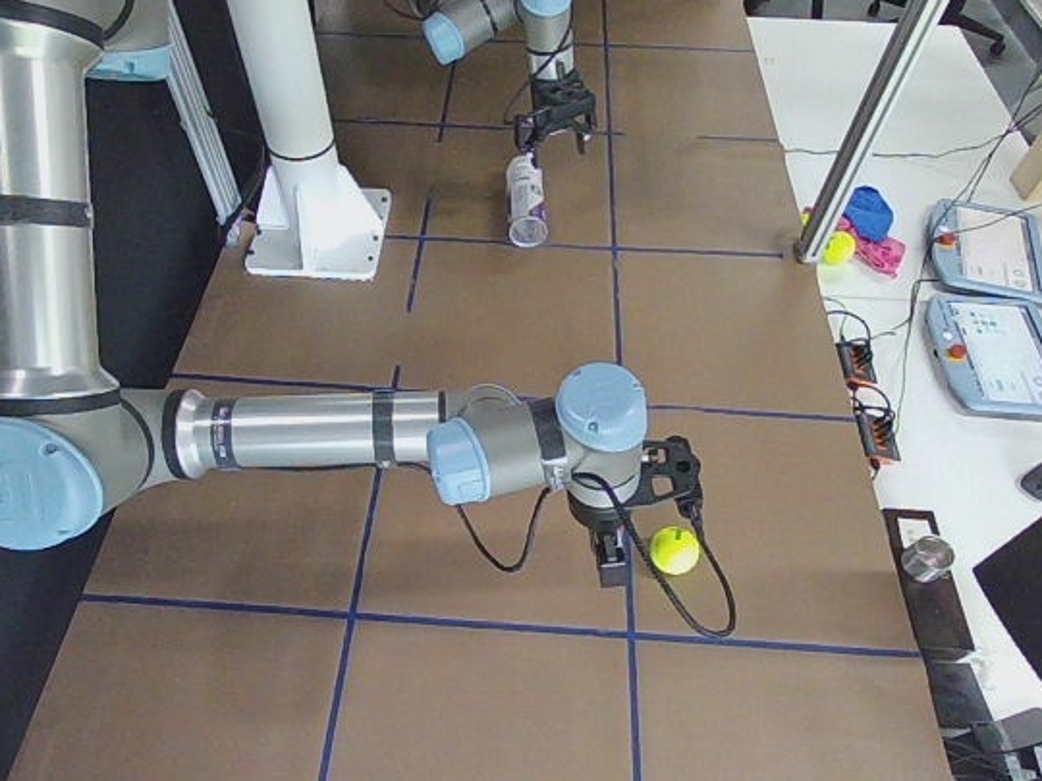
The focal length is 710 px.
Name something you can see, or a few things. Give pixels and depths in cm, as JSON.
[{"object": "orange black power strip", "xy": [877, 427], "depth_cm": 128.6}, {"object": "pink cloth", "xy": [886, 255], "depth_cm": 157.1}, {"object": "aluminium frame post", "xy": [925, 6], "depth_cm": 102.9}, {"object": "yellow tennis ball by post", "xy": [840, 245], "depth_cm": 155.2}, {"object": "blue cloth", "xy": [869, 213], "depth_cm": 165.8}, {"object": "silver metal cup", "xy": [925, 558], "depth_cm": 108.0}]
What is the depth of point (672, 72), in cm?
186.1
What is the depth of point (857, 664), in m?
0.981
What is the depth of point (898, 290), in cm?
153.6
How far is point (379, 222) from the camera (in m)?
1.468
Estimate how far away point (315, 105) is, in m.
1.206
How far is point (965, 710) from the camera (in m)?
1.022
